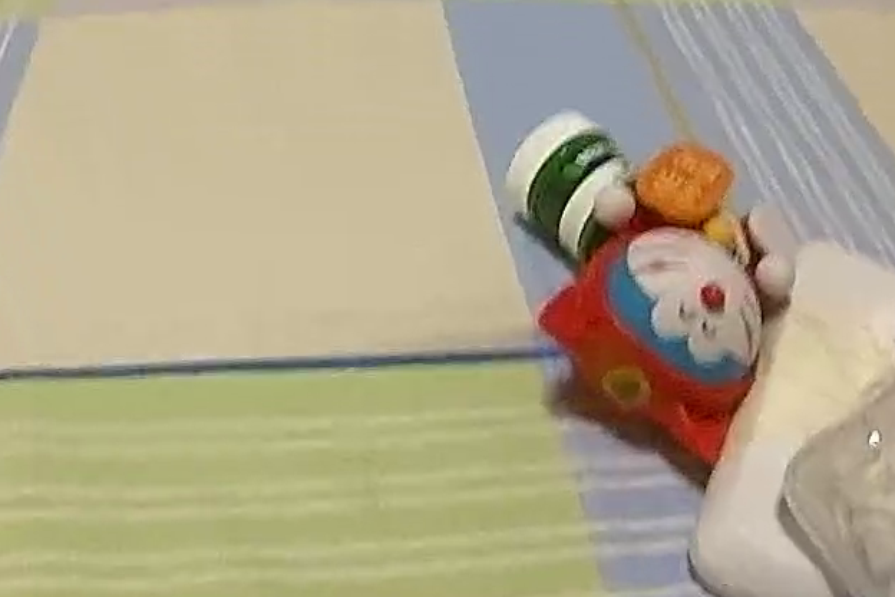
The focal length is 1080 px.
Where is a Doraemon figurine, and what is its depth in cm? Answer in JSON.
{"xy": [660, 322], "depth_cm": 21.4}
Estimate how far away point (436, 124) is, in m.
0.314
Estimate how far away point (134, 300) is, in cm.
26.2
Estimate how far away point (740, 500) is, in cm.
20.7
